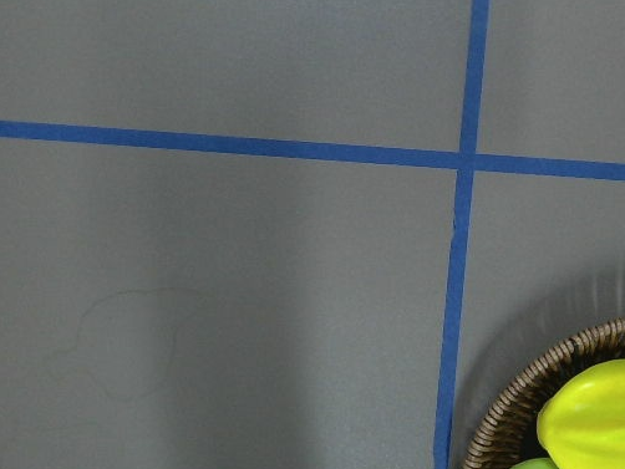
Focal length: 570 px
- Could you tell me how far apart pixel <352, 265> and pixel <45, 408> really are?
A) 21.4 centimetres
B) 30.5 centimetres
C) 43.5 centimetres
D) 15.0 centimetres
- A
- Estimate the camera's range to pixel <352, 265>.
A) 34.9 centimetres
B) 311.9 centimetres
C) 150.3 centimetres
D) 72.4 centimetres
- A
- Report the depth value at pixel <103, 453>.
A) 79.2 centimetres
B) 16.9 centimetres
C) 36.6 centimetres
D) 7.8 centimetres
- C
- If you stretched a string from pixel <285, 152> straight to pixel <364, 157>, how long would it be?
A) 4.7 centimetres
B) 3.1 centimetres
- A
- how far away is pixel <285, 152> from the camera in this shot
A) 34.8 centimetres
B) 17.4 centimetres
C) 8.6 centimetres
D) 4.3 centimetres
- A
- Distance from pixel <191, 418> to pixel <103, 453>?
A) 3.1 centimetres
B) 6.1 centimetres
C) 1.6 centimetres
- B
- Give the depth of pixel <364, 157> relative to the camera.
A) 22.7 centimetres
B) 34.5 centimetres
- B
